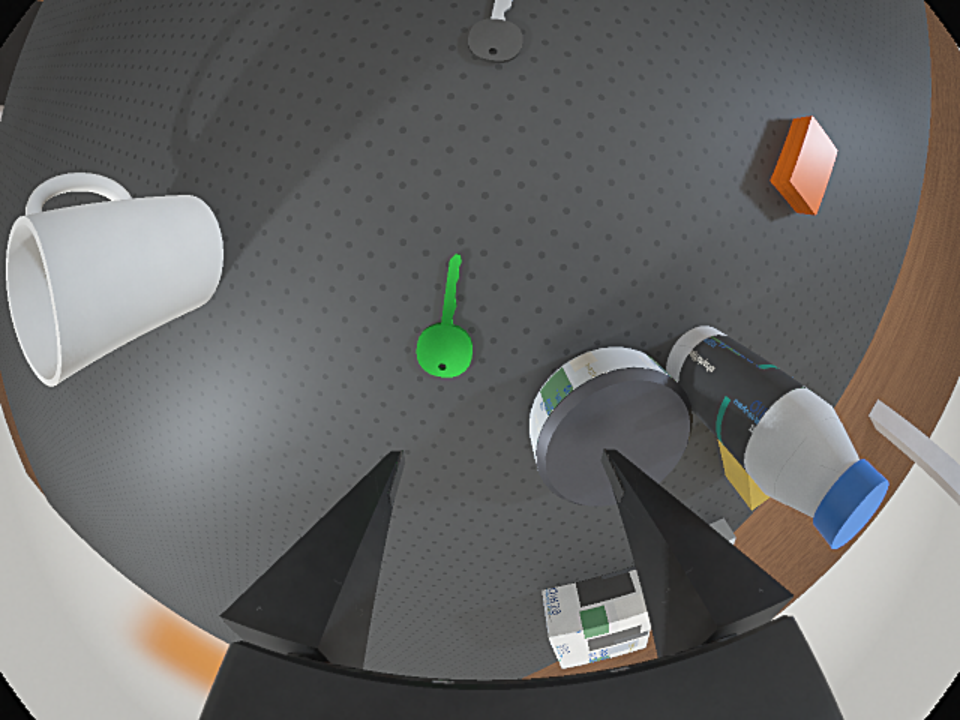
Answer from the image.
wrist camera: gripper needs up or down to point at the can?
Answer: up
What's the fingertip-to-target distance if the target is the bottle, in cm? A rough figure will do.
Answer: 11
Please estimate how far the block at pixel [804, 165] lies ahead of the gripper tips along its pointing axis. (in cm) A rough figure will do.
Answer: 3
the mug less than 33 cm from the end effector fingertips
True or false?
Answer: true
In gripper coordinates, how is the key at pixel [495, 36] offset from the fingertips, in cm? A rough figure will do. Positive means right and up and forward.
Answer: [0, 19, 4]
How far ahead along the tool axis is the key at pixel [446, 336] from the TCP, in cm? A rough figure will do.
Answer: 4
